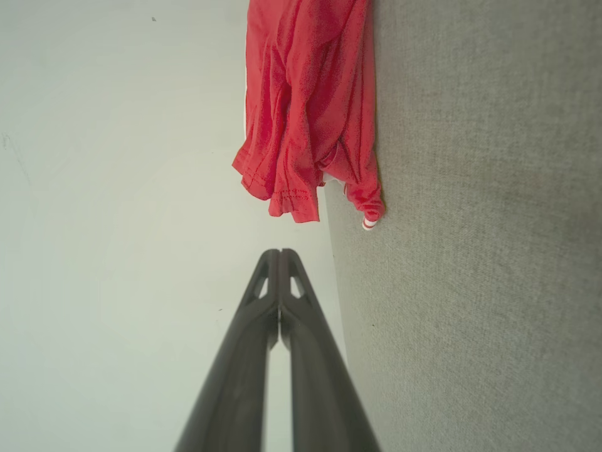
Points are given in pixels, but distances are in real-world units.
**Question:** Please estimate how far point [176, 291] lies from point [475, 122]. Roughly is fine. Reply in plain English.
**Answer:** I get 56 centimeters.

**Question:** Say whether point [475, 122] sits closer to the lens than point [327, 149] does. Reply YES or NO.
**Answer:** YES

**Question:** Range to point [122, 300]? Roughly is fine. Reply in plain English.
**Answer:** Roughly 57 centimeters.

